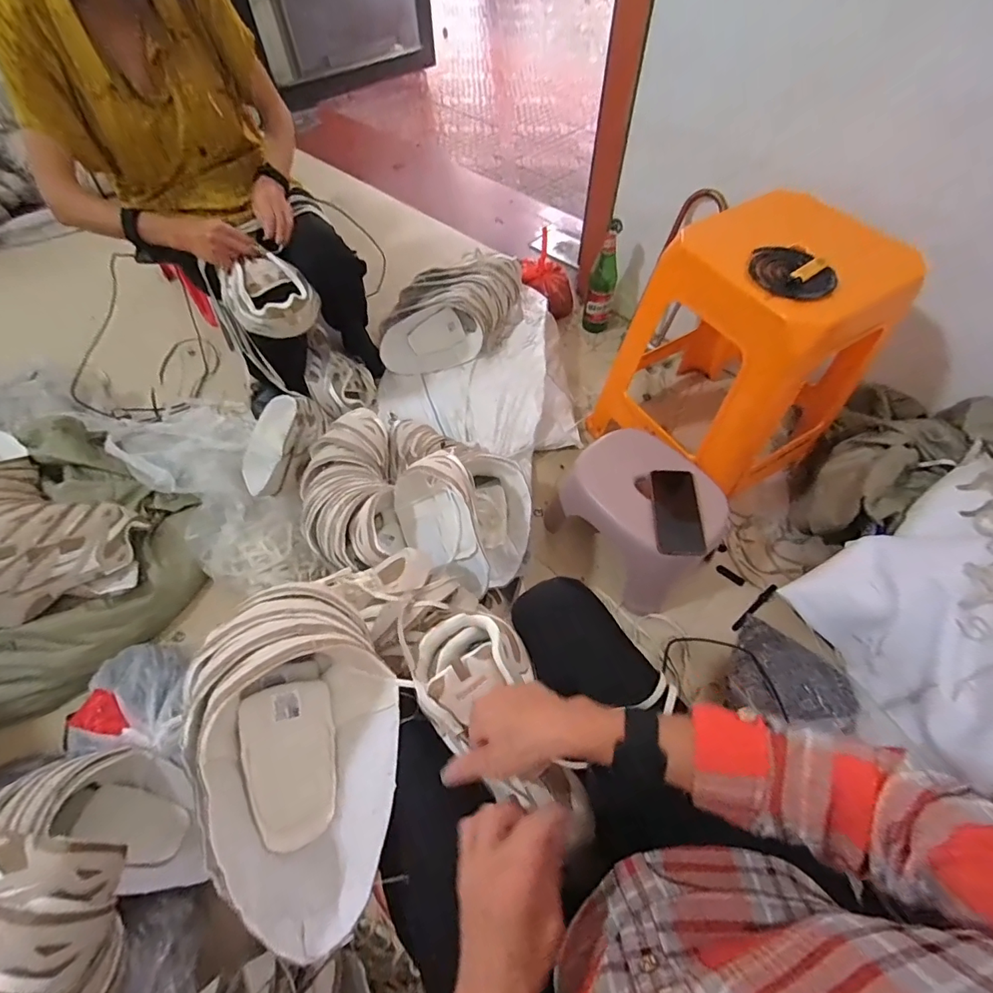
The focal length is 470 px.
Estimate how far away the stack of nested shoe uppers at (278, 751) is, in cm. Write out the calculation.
Edges: (295, 583), (295, 964)
Physical size ≈ 34.6 cm
Size in pixels = 964 − 583 = 381 px
Depth = focal length × physical size / size in pixels = 470 × 34.6 / 381 = 42.7 cm
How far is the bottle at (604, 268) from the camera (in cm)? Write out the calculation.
Edges: (616, 217), (592, 333)
Physical size ≈ 30.8 cm
Size in pixels = √((616 − 592)² + (333 − 217)²) = 118 px
Depth = focal length × physical size / size in pixels = 470 × 30.8 / 118 = 122.7 cm
